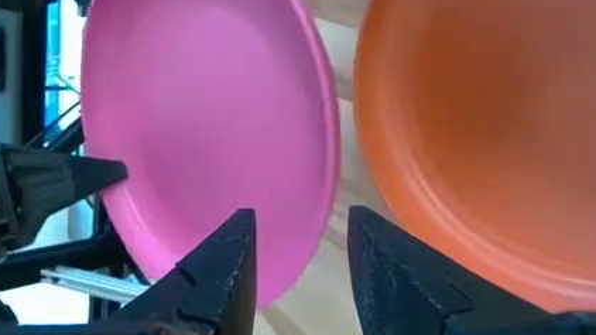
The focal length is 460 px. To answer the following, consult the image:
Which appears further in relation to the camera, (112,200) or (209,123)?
(112,200)

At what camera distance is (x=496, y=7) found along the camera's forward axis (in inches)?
8.66

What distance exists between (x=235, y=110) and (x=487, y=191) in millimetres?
129

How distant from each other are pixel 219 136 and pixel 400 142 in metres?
0.098

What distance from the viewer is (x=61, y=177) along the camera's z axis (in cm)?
26.6

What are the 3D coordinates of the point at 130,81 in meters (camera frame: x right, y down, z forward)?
(-0.104, -0.054, 0.275)

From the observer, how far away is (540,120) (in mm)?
214

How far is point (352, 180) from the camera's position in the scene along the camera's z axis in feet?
1.015

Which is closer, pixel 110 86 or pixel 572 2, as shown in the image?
pixel 572 2

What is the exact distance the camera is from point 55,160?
0.871ft

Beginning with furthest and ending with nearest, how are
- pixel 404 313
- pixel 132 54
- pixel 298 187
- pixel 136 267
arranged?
pixel 136 267, pixel 132 54, pixel 298 187, pixel 404 313

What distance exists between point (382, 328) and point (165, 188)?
0.715ft

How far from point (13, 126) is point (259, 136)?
778mm

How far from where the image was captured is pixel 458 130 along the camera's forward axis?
239 millimetres

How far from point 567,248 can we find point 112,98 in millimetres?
260

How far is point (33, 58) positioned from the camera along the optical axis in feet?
2.495

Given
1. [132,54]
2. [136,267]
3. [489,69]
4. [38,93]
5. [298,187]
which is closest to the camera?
[298,187]

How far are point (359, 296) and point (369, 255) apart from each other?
0.013 metres

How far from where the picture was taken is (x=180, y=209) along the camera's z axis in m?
0.271

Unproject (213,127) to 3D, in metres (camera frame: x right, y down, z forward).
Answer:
(-0.045, -0.021, 0.239)

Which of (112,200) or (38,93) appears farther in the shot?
(38,93)

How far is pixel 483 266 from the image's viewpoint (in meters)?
0.222

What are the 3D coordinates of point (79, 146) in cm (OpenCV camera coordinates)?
(-26.4, -2.5, 52.8)
